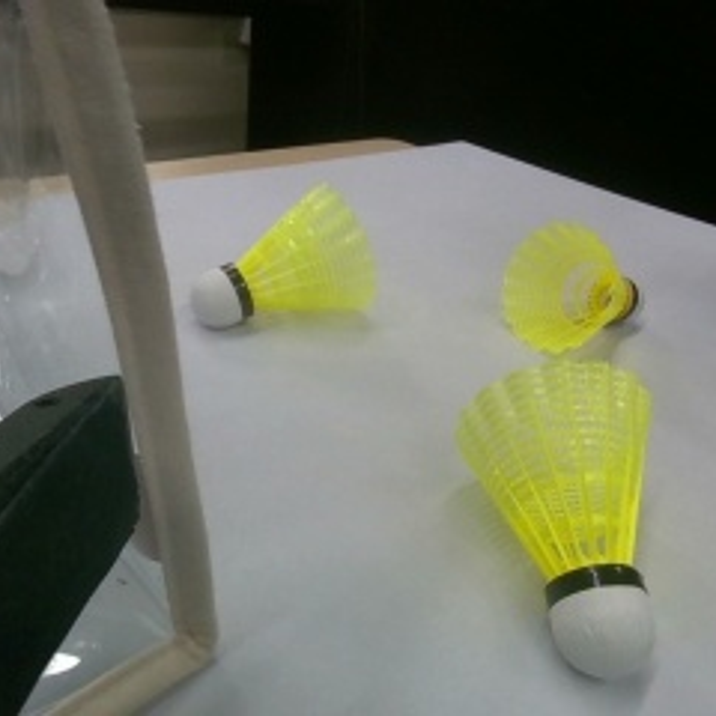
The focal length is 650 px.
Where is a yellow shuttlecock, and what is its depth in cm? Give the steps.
Location: (553, 425)
Edges: (552, 362), (556, 642)
Size in the image = √((556 - 552)² + (642 - 362)²) = 280 px
Actual size ≈ 8.0 cm
Depth = focal length · actual size / size in the image = 650 · 8.0 / 280 = 18.6 cm
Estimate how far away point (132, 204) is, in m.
0.10
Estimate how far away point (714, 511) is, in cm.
24.4
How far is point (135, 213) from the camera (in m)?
0.11
